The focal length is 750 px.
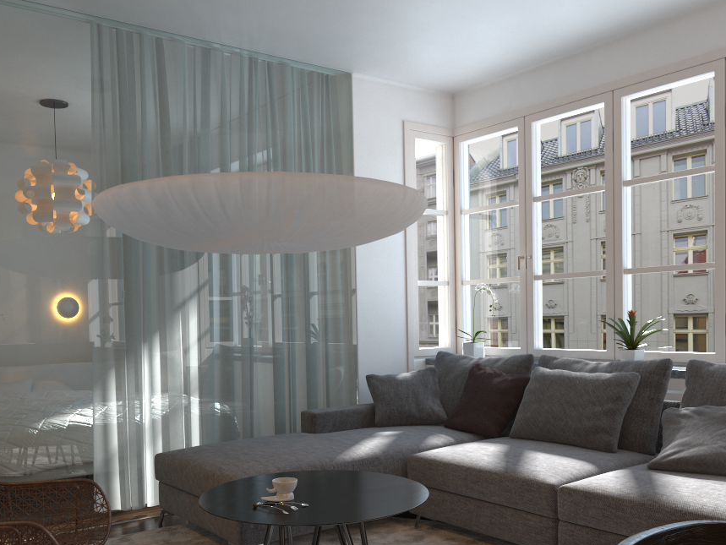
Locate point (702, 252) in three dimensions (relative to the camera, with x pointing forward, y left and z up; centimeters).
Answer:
(5867, -2630, 151)

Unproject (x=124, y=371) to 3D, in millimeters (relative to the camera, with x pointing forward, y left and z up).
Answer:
(4134, 1335, -553)

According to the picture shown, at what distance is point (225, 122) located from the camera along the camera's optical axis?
463 centimetres

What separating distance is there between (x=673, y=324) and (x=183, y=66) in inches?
2413

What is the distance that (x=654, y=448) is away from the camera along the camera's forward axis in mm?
3621

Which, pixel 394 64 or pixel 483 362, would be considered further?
pixel 394 64

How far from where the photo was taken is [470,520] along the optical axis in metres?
3.44

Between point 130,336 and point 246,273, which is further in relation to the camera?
point 246,273

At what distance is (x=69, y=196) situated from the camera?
403cm

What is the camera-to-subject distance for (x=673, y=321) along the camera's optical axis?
59846mm

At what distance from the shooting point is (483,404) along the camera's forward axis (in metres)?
4.30

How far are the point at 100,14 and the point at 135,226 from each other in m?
1.72

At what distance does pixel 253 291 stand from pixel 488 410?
1.62m

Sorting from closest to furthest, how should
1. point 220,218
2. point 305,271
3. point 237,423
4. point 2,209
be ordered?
point 220,218 → point 2,209 → point 237,423 → point 305,271

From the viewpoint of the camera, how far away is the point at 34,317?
3.87 m

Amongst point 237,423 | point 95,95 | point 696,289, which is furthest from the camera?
point 696,289

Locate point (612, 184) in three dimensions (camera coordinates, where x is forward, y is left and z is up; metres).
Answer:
(4.68, -1.53, 0.53)

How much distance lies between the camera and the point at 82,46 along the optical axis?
163 inches

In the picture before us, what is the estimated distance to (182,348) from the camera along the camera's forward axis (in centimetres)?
435

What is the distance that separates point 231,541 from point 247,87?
2.76 meters

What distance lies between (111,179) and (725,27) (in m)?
3.42

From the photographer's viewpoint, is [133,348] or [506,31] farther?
[506,31]

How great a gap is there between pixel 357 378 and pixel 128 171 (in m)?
2.01
